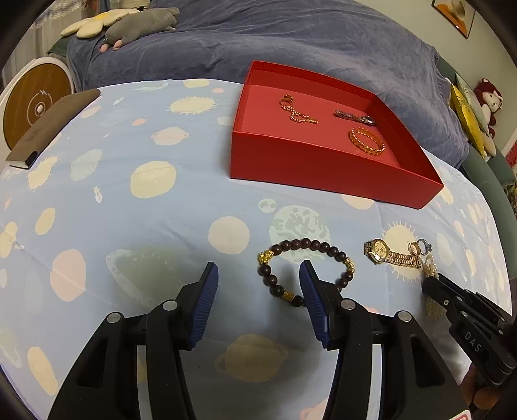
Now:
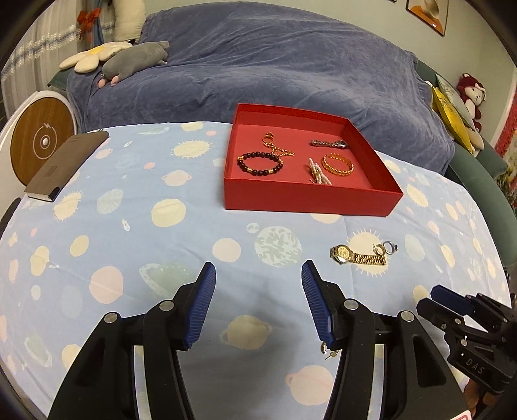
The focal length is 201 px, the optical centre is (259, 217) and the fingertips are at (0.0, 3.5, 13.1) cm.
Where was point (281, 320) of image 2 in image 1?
[301, 341]
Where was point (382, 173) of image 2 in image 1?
[417, 158]
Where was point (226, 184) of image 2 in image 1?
[235, 142]
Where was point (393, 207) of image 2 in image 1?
[431, 198]
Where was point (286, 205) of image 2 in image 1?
[311, 179]
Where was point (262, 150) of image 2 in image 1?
[280, 112]
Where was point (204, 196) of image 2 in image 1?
[203, 159]
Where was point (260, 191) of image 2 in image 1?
[280, 154]
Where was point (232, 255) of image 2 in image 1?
[237, 244]
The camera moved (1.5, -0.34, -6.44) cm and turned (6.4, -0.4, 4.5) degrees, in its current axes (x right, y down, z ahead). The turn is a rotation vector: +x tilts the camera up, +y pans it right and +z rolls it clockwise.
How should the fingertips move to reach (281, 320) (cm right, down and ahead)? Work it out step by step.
Match in image 1: (301, 341)
Lens distortion: too large to triangulate
Depth by eye ≈ 16.6 cm
Right of the camera ≈ 2.0 cm
Down from the camera ≈ 9.5 cm
Offset = (right, down, depth) - fingertips = (2.0, 9.5, 16.6) - (0.0, 3.5, 13.1) = (2.0, 6.0, 3.5) cm
Is that point where the fingertips would close? no
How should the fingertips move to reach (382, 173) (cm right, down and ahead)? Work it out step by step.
Match in image 1: (417, 158)
Lens distortion: too large to triangulate
Depth by eye ≈ 27.2 cm
Right of the camera ≈ 19.6 cm
Down from the camera ≈ -6.9 cm
Offset = (right, down, depth) - fingertips = (19.6, -6.9, 27.2) - (0.0, 3.5, 13.1) = (19.6, -10.4, 14.1) cm
Is that point where the fingertips would close? no
